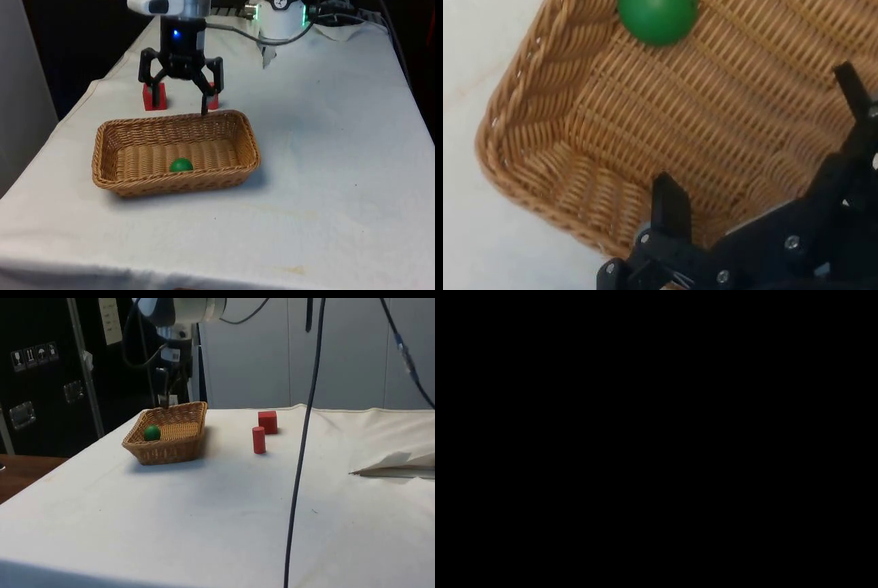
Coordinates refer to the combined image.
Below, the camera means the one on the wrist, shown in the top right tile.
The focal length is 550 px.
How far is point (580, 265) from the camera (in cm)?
43.6
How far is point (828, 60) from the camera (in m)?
0.332
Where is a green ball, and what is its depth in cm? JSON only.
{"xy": [658, 8], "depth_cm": 30.4}
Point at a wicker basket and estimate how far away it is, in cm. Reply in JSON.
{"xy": [519, 158], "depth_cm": 33.9}
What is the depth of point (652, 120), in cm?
35.8
